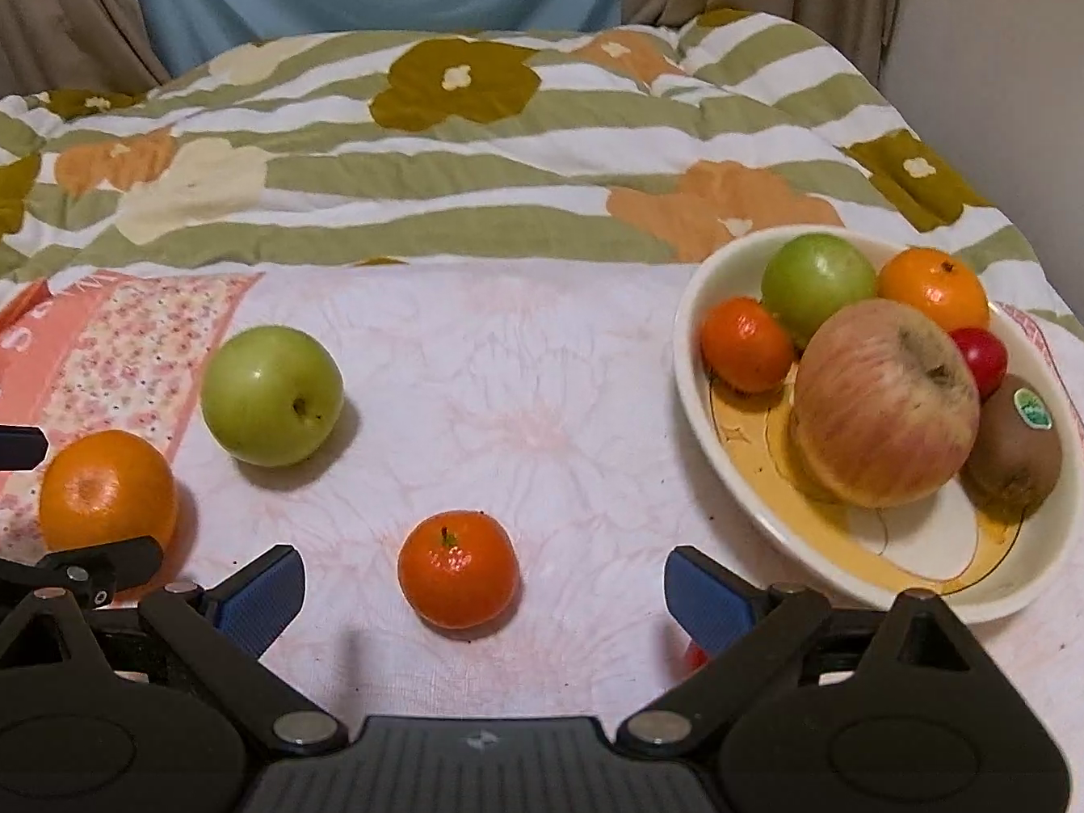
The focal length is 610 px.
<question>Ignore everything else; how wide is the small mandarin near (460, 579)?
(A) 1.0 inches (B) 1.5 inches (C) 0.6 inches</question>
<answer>B</answer>
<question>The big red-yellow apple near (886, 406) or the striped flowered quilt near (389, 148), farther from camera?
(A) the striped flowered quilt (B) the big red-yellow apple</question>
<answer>A</answer>
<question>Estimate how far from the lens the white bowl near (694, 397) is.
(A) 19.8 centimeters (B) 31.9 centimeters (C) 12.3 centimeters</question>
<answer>A</answer>
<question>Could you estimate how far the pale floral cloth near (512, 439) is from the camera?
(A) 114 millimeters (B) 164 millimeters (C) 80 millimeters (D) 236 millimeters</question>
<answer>D</answer>
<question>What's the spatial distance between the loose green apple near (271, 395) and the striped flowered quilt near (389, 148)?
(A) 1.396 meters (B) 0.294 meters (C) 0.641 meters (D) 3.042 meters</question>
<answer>C</answer>
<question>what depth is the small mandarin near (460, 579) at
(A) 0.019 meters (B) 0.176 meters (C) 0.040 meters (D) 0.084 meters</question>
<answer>B</answer>
